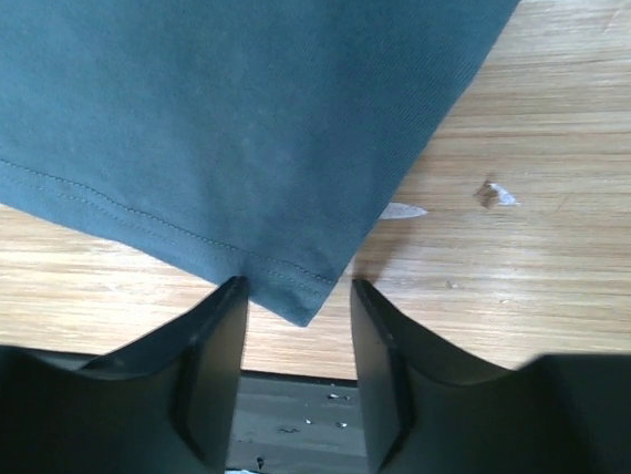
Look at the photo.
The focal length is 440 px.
What is the direct line distance between point x=362, y=346 and point x=527, y=48, in cm? Answer in JSON.

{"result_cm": 8.2}

What's the distance from my viewpoint to point x=527, y=48, in cm? Answer in JSON.

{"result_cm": 9.2}

Say the depth of point x=560, y=206. Give it in cm. Answer in JSON.

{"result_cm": 11.7}

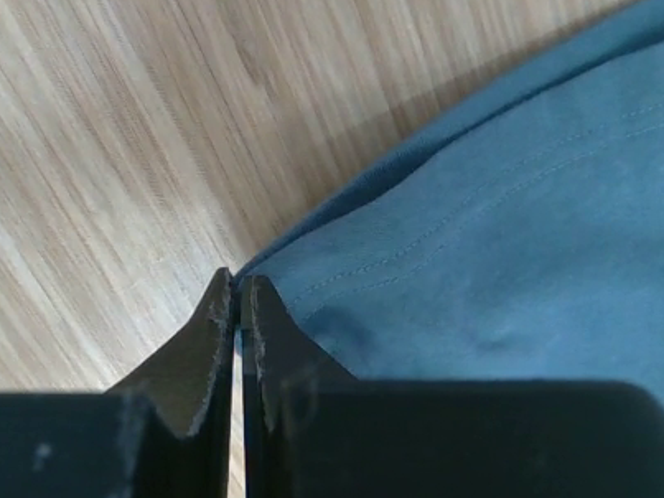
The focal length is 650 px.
What is the direct line distance between point x=4, y=43 and point x=137, y=360, in cm? Answer in JSON.

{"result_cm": 9.2}

What's the distance from my viewpoint to point x=282, y=338, in cm? Answer in JSON.

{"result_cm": 10.6}

Say the depth of point x=4, y=43. Give it in cm. Answer in JSON.

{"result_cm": 13.7}

